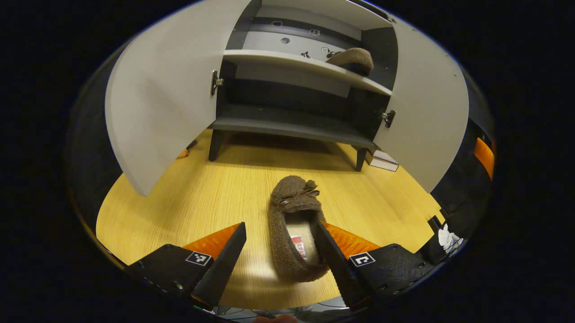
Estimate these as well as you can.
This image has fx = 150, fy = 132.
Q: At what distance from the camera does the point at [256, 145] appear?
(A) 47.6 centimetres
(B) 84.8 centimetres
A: (A) 47.6 centimetres
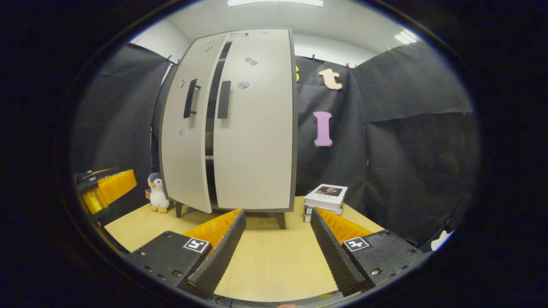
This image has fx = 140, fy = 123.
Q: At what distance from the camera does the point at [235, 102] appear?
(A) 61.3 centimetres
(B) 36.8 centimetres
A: (B) 36.8 centimetres
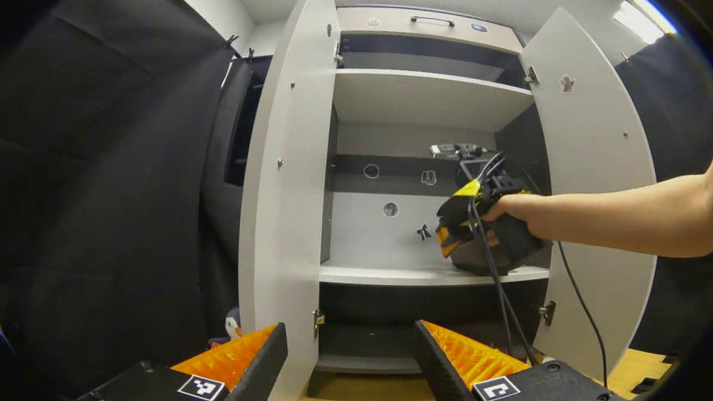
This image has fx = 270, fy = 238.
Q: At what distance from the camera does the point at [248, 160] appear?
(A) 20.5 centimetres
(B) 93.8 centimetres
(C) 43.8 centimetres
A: (A) 20.5 centimetres
